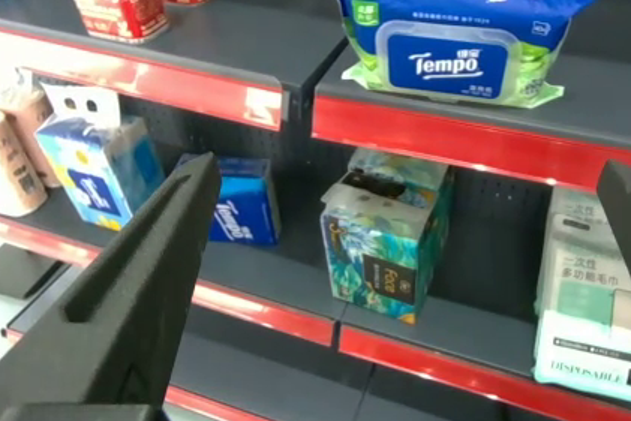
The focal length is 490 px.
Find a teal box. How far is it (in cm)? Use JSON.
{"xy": [104, 161], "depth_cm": 68.4}
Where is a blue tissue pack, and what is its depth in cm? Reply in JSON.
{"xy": [248, 211], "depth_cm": 72.1}
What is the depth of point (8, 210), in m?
0.843
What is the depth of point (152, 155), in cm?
76.9
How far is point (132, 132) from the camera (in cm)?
72.1
